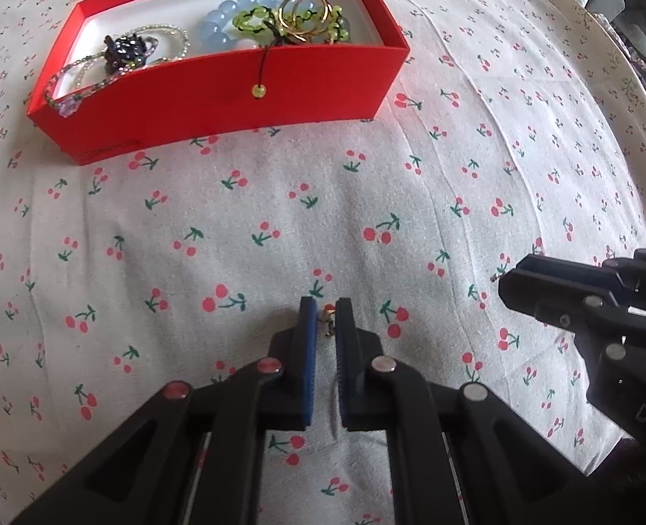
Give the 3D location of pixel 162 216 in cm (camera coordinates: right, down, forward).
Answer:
(-7.5, -2.0, 12.5)

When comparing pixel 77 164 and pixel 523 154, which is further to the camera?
pixel 523 154

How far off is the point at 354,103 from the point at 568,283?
5.14 inches

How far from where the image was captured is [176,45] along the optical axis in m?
0.10

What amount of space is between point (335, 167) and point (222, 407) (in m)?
0.12

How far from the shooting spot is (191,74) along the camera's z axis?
0.302ft

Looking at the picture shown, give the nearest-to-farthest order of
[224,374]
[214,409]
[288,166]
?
[214,409] < [224,374] < [288,166]

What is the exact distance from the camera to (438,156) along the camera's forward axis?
6.01 inches

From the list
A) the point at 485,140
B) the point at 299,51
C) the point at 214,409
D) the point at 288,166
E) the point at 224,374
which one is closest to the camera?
the point at 214,409

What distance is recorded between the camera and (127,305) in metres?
0.12

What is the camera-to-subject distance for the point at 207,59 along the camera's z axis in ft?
0.29

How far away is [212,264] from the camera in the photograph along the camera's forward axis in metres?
0.12

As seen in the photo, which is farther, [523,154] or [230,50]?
[523,154]

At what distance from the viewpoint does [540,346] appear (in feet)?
0.45

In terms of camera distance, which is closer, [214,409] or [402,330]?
[214,409]

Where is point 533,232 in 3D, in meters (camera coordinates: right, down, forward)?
(0.133, -0.015, 0.156)

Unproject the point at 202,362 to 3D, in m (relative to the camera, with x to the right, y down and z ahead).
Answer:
(-0.051, 0.044, 0.117)

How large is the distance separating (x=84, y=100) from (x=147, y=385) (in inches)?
4.97

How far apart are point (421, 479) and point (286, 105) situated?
0.489 ft

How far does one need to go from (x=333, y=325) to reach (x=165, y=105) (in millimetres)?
123

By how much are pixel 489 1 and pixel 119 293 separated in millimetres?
455

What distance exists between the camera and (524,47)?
202mm

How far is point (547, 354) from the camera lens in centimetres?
13.6
